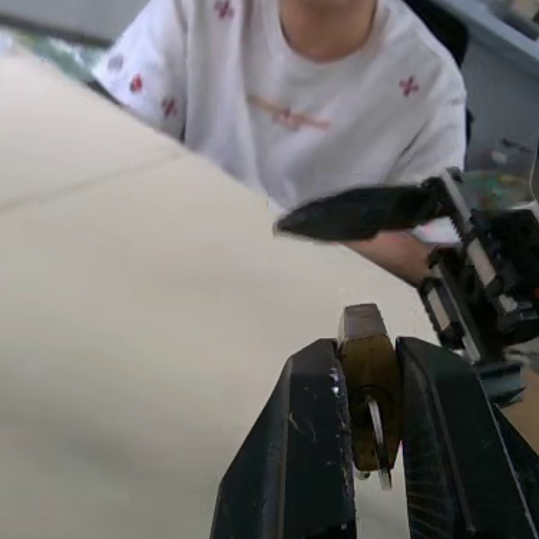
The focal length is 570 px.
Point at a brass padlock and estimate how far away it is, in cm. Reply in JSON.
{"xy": [369, 382], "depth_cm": 9.6}
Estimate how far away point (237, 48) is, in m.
0.736
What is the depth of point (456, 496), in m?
0.062
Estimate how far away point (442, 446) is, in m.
0.067
